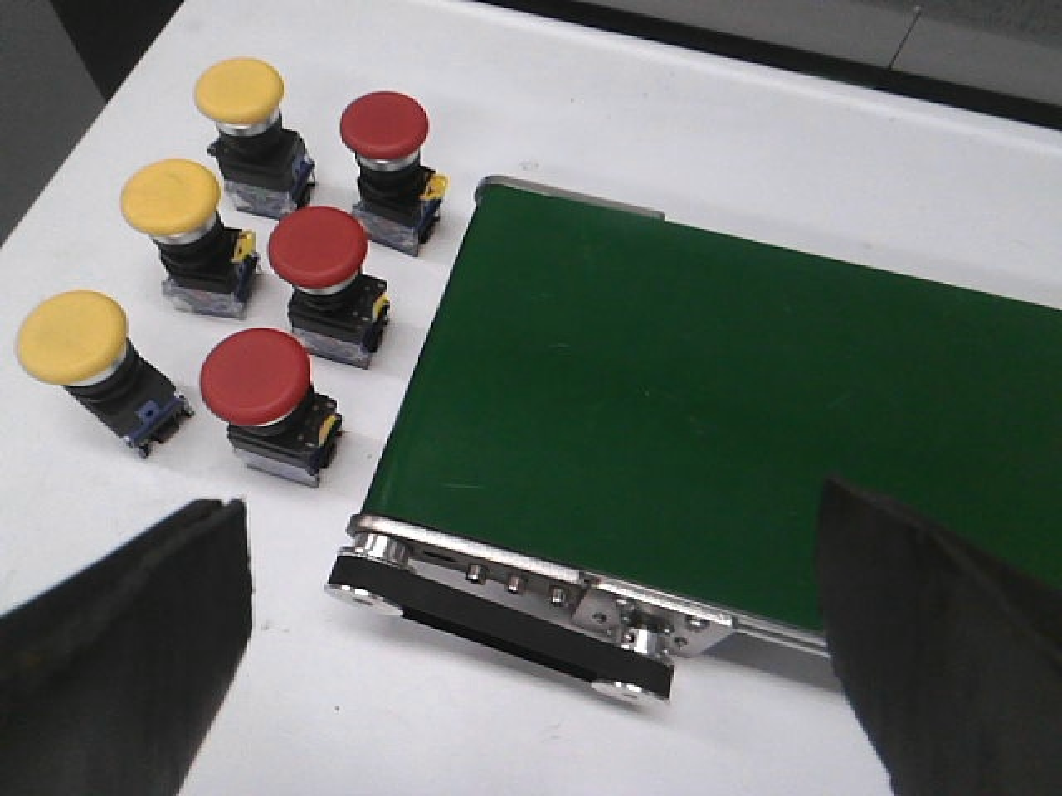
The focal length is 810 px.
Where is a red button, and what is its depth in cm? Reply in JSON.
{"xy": [256, 372], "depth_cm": 29.0}
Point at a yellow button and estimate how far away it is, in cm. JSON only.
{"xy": [72, 339], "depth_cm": 29.3}
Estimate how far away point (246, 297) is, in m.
0.381
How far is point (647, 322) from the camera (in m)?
0.314
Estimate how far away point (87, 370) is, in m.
0.290
